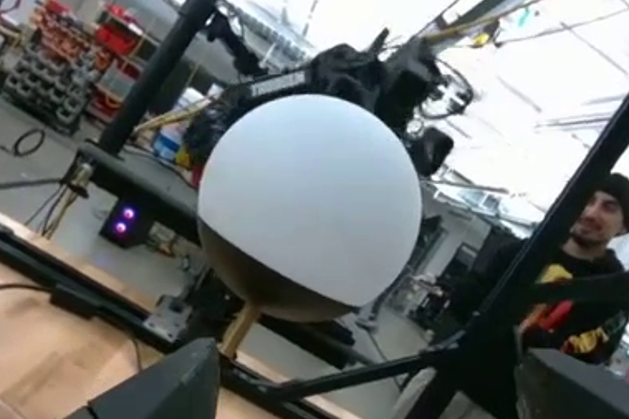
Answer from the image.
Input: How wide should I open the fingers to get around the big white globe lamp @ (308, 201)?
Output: approximately 20.9 centimeters
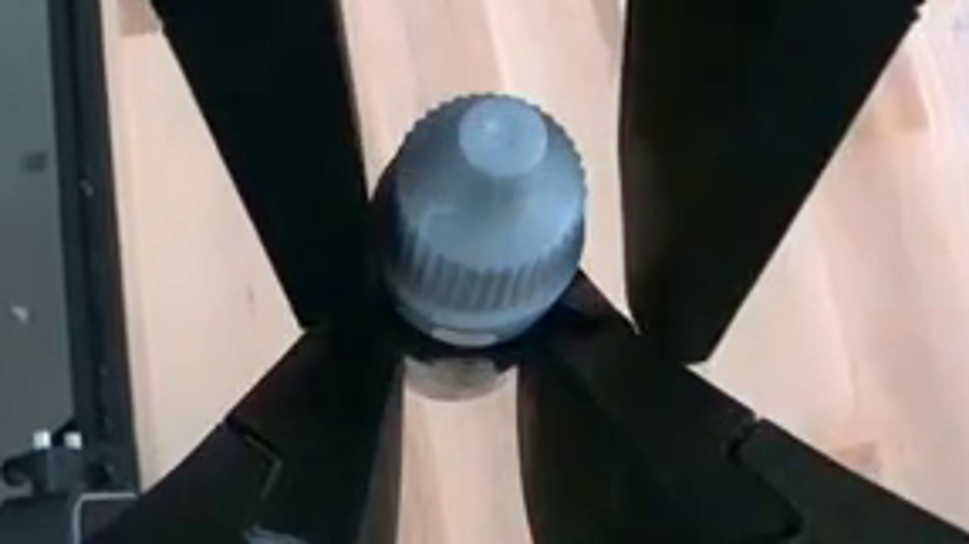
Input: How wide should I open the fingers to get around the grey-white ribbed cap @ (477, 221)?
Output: approximately 1.6 centimeters
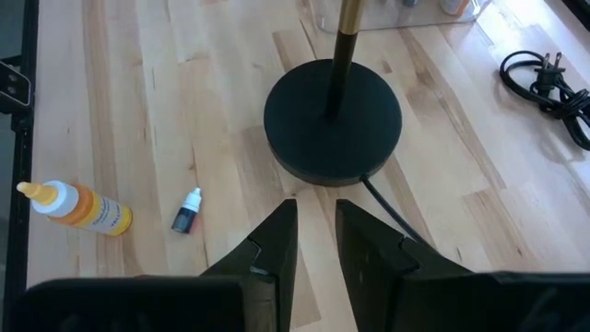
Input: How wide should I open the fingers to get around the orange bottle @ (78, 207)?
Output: approximately 3.4 centimeters
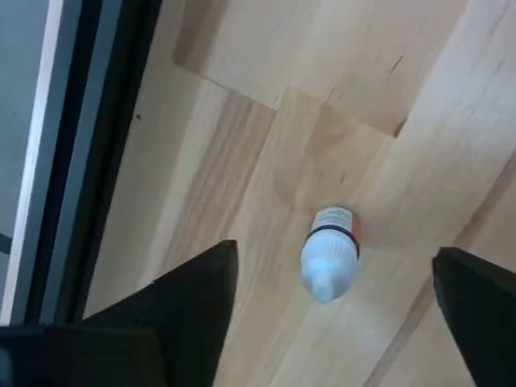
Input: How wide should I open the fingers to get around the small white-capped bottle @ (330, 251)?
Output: approximately 1.8 centimeters
